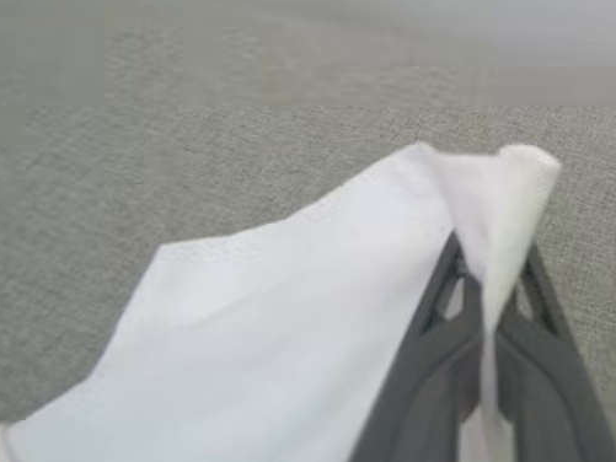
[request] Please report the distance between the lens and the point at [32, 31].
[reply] I'd estimate 31 cm.
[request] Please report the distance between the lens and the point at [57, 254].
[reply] I'd estimate 23 cm.
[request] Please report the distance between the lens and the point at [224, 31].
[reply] I'd estimate 29 cm.
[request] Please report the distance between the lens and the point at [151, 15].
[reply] I'd estimate 31 cm.
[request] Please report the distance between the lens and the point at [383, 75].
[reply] I'd estimate 26 cm.
